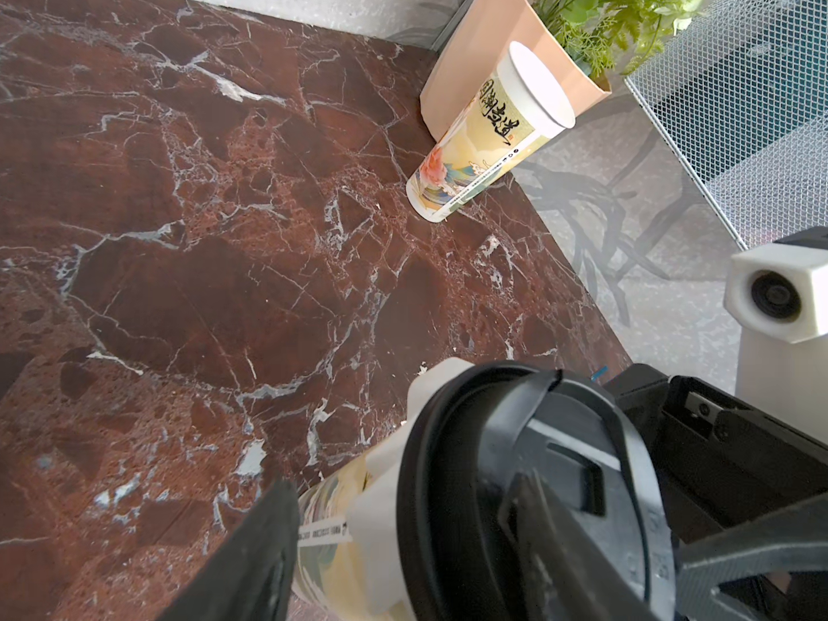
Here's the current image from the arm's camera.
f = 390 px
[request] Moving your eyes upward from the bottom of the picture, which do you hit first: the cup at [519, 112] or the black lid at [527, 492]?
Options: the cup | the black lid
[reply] the black lid
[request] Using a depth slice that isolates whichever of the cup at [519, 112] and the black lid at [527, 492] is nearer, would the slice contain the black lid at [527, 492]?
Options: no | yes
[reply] yes
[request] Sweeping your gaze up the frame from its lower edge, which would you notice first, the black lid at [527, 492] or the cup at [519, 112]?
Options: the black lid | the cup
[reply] the black lid
